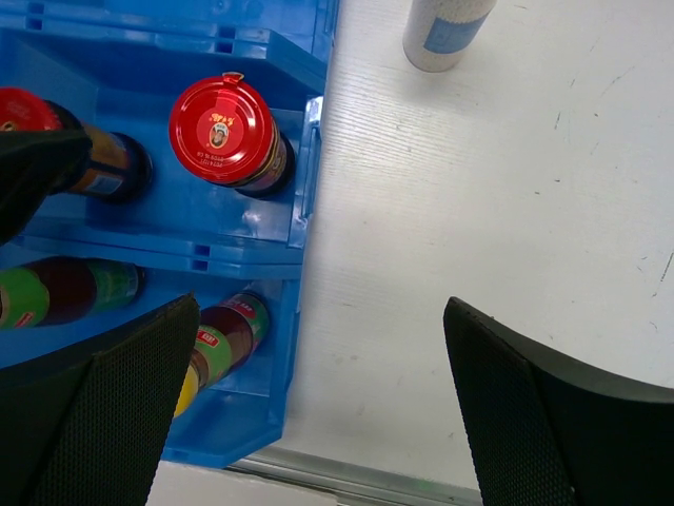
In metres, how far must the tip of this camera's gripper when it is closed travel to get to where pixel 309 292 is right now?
0.255

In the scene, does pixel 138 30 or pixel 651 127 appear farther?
pixel 651 127

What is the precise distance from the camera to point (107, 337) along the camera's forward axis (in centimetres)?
10.2

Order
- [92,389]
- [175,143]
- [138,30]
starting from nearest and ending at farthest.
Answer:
1. [92,389]
2. [175,143]
3. [138,30]

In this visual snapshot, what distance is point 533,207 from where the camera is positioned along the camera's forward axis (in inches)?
15.37

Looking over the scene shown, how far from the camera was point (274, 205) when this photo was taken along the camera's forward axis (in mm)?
397

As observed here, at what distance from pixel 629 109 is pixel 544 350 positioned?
0.398 metres

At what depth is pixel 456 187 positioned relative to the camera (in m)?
0.392

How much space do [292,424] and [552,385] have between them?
0.373 metres

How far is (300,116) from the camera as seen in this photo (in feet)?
1.270

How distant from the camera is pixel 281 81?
0.316 metres

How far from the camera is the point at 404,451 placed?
409mm

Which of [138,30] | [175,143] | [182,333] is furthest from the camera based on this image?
[138,30]

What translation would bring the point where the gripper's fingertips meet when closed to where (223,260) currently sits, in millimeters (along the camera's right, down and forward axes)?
(-74, -15, 142)

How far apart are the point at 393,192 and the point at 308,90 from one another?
0.124 metres

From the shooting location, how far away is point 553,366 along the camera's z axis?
0.085 m

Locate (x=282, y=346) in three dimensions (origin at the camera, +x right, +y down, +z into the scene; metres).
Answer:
(-0.046, 0.074, 0.352)

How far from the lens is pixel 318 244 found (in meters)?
0.400

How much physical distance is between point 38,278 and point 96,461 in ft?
0.790

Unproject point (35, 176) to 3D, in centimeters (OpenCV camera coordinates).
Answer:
(-17.2, -4.7, 23.2)

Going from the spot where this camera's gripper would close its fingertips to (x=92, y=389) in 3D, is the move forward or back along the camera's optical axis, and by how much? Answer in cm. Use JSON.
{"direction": "back", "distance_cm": 6.4}

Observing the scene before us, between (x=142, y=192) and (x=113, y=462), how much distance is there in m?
0.349

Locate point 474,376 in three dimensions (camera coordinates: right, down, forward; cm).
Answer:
(3.9, 3.3, 11.6)

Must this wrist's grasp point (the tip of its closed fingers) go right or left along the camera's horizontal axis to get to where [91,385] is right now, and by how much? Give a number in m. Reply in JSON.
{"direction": "left", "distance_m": 0.045}

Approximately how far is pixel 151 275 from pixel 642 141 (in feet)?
1.599

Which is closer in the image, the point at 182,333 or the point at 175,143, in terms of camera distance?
the point at 182,333

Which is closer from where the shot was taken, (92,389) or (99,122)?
(92,389)
